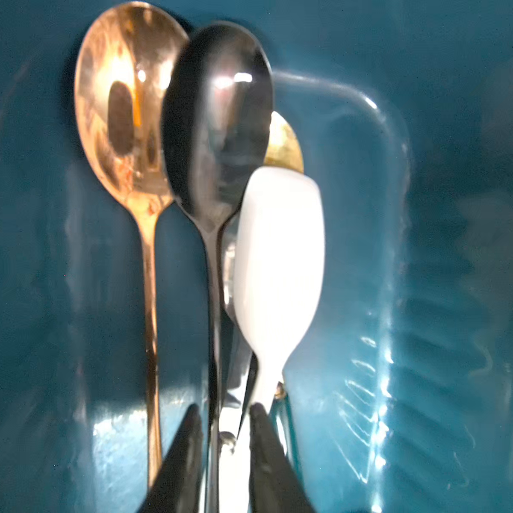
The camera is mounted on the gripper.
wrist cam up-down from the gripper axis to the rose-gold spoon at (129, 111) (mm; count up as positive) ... 85
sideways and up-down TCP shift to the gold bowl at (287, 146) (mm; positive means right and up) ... (24, 74)
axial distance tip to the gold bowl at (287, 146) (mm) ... 49
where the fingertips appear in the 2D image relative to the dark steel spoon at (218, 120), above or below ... below
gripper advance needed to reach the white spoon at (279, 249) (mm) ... 18
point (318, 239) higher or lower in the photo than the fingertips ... higher
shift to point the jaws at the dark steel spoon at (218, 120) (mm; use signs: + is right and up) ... (-1, 83)
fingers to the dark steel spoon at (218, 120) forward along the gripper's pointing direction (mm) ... 36
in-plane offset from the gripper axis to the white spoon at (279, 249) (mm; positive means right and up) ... (18, 50)
